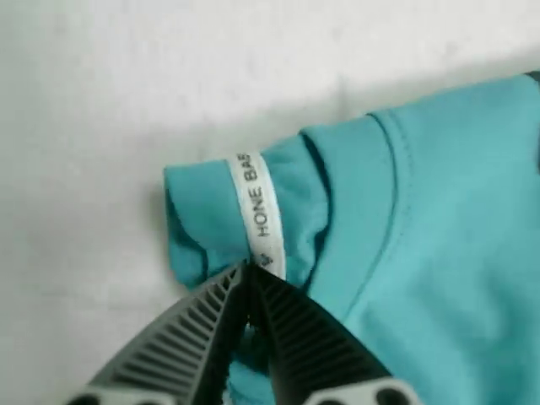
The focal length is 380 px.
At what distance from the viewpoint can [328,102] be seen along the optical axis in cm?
12.2

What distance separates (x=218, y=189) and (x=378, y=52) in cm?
6.5

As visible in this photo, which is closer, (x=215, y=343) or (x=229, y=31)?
(x=215, y=343)

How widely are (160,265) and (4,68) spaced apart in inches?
3.25

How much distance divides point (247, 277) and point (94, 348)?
0.075 m

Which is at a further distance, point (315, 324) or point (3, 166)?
point (3, 166)

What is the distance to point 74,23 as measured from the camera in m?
0.119

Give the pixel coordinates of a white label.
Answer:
[257, 212]

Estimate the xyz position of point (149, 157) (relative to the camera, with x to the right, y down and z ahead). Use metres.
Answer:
(-0.041, -0.015, 0.129)

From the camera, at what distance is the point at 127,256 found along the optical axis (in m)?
0.139

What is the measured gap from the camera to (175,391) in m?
0.079

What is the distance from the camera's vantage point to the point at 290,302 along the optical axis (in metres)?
0.108

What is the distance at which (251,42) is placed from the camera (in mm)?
118

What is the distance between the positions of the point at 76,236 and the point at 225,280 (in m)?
0.061

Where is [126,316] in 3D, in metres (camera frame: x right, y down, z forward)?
(-0.055, 0.043, 0.146)

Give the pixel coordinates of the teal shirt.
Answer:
[405,219]

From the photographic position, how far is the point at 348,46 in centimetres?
11.8

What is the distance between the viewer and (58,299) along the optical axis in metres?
0.145
